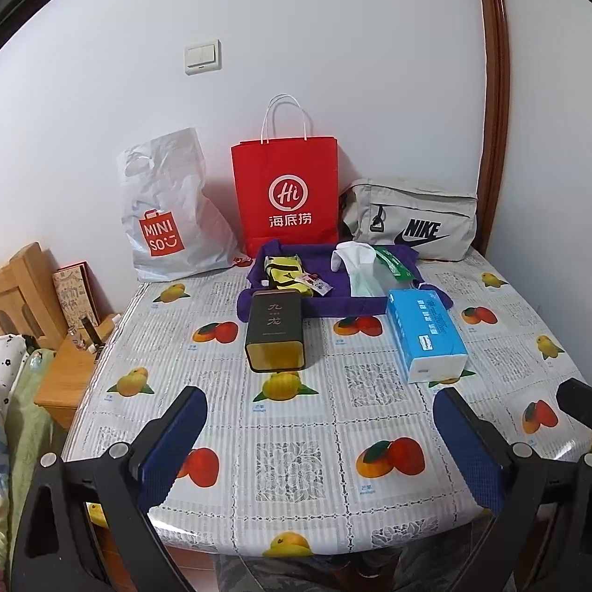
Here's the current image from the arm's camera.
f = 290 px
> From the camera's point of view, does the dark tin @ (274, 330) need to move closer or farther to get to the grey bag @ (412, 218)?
farther
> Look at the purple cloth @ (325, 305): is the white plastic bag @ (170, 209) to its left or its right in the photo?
left
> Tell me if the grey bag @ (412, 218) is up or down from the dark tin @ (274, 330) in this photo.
up
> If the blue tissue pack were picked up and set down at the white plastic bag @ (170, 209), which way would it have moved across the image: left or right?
left
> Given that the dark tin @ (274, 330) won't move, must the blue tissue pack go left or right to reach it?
left
